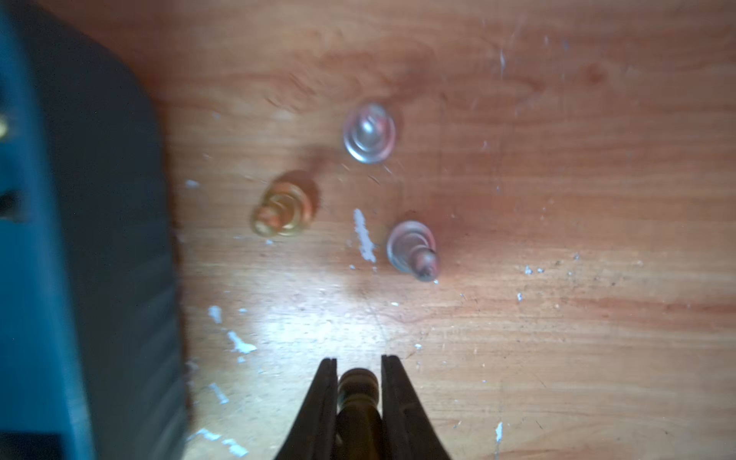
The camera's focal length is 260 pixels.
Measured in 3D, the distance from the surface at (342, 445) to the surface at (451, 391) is 12 cm.
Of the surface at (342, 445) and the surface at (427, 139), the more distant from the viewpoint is the surface at (427, 139).
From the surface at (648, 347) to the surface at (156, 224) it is 27 cm.
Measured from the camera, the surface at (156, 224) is 12 cm away.
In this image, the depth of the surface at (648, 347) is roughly 15 cm.
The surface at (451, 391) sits 15 cm from the camera.
